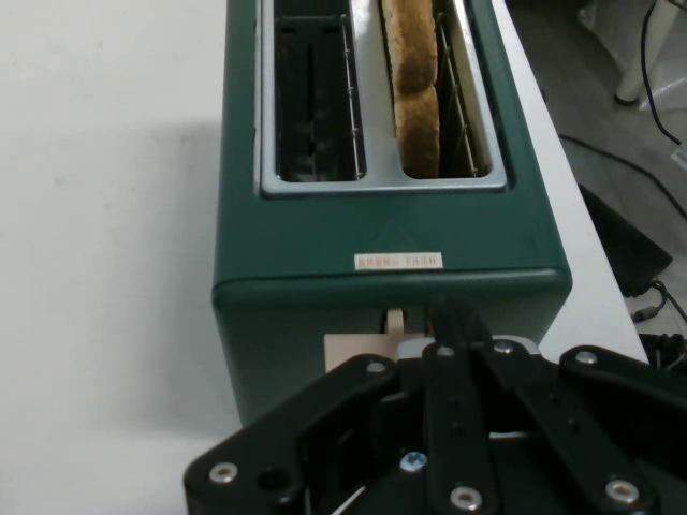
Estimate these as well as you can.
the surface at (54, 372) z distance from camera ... 14.5 in
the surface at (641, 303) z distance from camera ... 41.3 in
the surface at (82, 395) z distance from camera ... 14.2 in
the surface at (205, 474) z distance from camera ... 4.3 in
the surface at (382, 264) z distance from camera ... 8.9 in
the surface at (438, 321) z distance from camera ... 6.8 in
